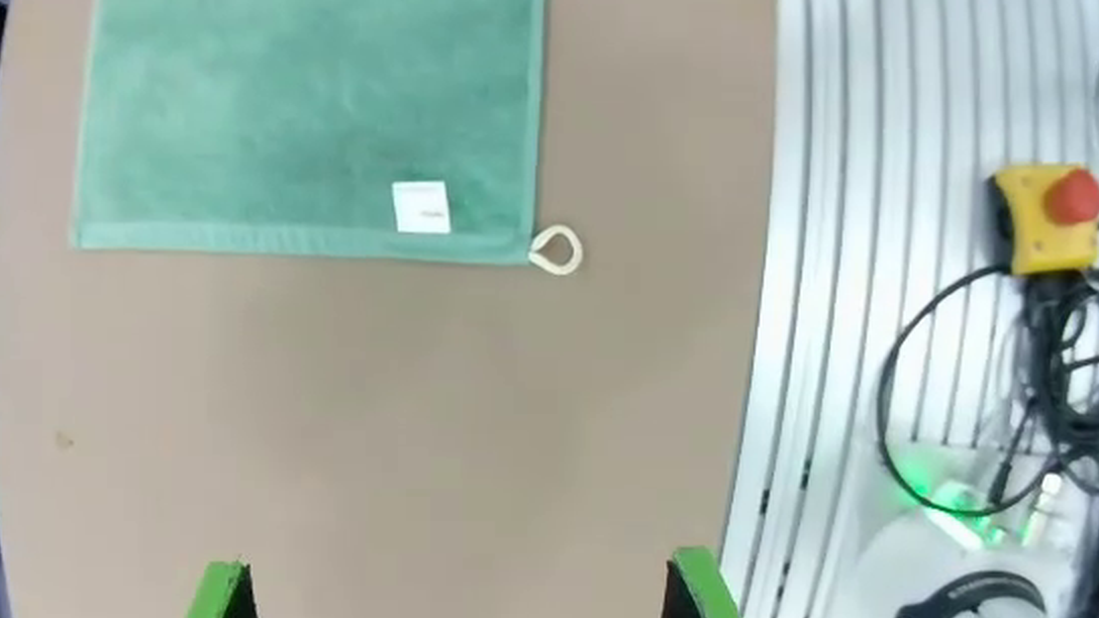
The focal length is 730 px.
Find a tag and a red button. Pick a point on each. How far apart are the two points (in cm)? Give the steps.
Tag: at (423, 209), depth: about 43.7 cm
Red button: at (1079, 194), depth: about 36.2 cm
Gap across the image: about 44.6 cm
Depth gap = 43.7 - 36.2 = 7.5 cm
Total distance = sqrt(gap across the image^2 + depth gap^2) = sqrt(44.6^2 + 7.5^2) = 45.2 cm
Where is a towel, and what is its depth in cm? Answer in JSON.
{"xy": [320, 47], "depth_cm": 43.4}
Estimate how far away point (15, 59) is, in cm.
49.6
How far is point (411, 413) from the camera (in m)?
0.46
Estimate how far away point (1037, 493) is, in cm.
43.1
